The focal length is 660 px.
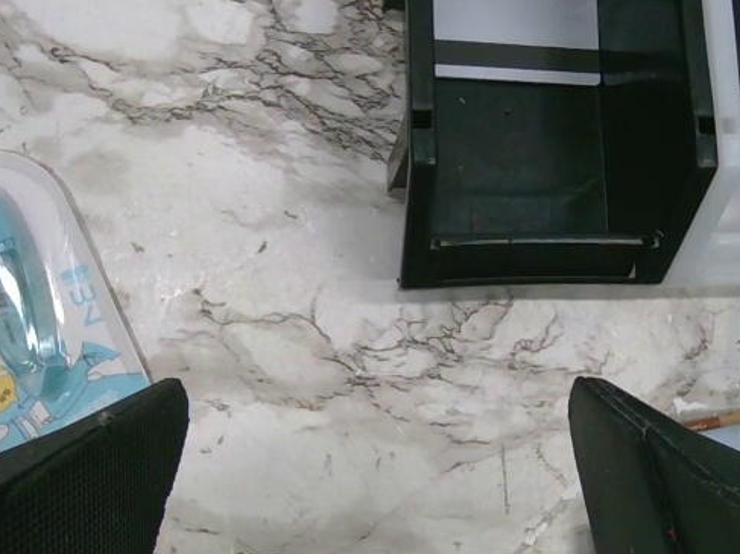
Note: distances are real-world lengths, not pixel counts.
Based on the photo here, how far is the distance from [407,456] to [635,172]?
0.544 ft

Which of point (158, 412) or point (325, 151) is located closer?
point (158, 412)

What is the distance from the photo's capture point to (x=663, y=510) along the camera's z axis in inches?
3.69

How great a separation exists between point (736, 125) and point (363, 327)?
6.98 inches

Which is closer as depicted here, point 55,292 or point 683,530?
point 683,530

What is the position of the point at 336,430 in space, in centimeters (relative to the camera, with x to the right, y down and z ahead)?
(-1.5, 7.0, 30.0)

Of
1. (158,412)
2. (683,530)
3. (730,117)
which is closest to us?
(683,530)

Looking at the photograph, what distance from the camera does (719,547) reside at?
7.7 cm

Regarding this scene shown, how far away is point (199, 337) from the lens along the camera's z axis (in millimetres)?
301

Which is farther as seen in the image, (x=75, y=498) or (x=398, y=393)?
(x=398, y=393)

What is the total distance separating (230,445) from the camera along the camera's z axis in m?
0.296

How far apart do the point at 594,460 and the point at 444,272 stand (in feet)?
0.497

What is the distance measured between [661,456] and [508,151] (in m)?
0.245

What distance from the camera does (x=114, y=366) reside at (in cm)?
29.4

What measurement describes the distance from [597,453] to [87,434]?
93 mm

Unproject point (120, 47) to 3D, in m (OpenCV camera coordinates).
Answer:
(-0.115, -0.106, 0.317)

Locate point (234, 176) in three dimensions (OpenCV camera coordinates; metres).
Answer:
(-0.062, -0.046, 0.313)

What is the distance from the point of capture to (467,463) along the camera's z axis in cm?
30.2

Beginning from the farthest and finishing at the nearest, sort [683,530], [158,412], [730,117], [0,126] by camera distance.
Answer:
[0,126], [730,117], [158,412], [683,530]

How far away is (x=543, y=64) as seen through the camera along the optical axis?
0.327 meters

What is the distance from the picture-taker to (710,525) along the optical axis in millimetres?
79

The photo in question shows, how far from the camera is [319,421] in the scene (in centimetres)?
30.0

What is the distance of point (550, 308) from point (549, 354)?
0.022 m
